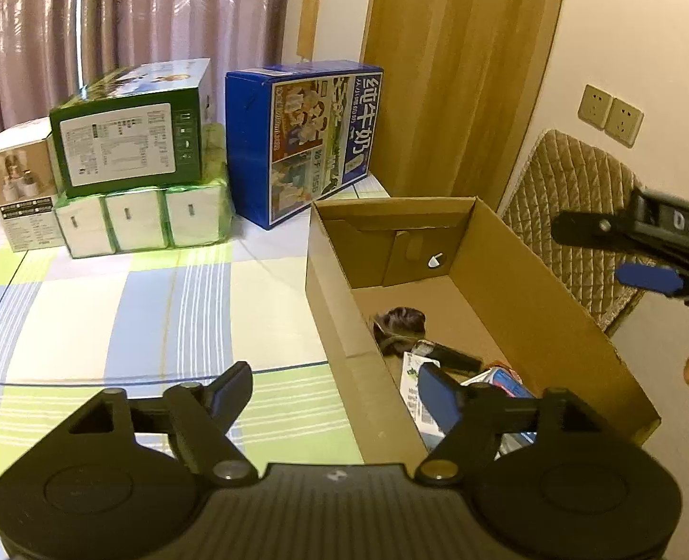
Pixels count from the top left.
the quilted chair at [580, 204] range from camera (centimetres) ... 64
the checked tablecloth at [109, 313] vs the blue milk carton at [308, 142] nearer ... checked tablecloth
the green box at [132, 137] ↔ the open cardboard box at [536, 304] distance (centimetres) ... 50
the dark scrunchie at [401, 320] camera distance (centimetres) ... 37
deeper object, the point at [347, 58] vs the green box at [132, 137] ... point at [347, 58]
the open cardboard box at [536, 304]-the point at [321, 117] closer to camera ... open cardboard box at [536, 304]
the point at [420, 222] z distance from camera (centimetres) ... 40
